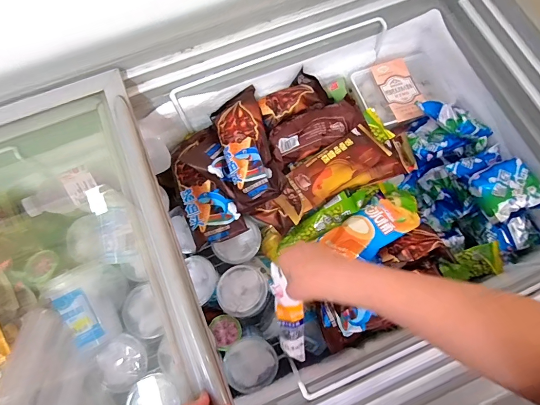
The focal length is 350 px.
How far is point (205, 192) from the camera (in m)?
0.598
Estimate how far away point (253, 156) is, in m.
0.578
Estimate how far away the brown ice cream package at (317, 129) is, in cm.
61.9
